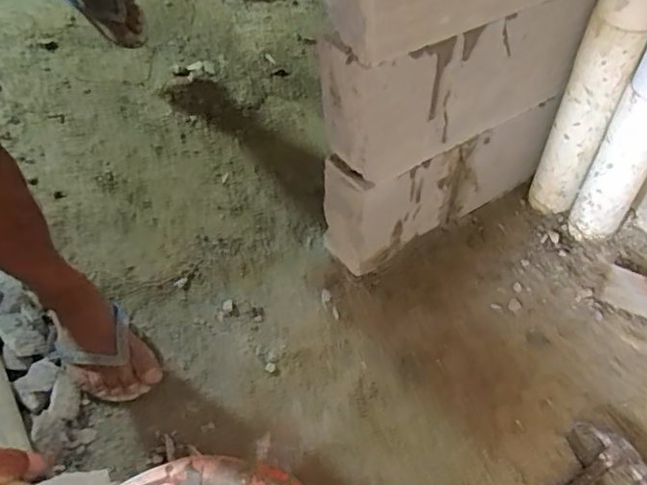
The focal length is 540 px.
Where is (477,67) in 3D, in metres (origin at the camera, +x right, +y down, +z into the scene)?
(0.216, -0.242, 0.744)

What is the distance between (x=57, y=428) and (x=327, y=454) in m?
0.357

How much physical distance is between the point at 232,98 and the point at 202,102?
0.214 ft

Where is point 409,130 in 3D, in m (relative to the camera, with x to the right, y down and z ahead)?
(0.121, -0.153, 0.745)

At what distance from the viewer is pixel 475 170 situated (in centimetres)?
93.5

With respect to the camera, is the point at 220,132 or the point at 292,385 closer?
the point at 292,385

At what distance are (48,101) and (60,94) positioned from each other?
0.033 m

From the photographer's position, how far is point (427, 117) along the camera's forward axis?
29.55 inches

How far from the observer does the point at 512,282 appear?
91.5 centimetres

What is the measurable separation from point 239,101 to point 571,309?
2.762 ft

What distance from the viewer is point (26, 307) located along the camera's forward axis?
0.869 metres

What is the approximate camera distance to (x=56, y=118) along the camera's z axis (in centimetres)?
121.2

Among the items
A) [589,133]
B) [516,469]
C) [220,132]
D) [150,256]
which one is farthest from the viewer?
[220,132]

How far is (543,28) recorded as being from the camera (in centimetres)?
75.5

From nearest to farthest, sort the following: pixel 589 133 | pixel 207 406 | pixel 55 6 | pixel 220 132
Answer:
pixel 207 406 < pixel 589 133 < pixel 220 132 < pixel 55 6

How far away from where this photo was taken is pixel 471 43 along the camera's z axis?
27.60 inches

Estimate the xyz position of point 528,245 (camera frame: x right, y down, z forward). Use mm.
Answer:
(384, 6, 972)

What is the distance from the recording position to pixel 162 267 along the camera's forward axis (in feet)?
3.103

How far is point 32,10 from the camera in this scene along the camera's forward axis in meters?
1.519

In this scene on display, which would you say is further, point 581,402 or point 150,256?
point 150,256

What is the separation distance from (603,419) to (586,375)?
0.073 meters

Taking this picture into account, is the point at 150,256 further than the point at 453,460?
Yes

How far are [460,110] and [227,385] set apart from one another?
1.731 ft
